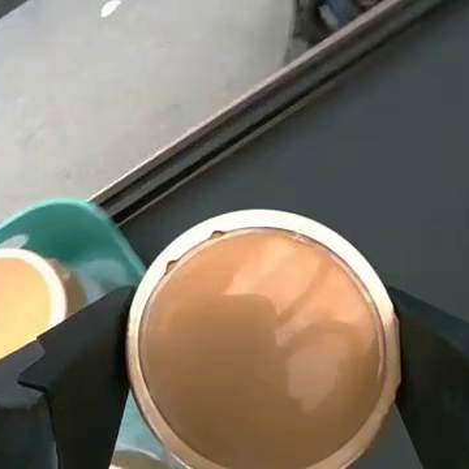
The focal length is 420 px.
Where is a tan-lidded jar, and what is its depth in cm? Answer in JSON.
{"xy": [262, 352], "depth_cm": 8.8}
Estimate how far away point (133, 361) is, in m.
0.088
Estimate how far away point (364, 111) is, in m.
0.313
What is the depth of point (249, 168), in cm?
31.1
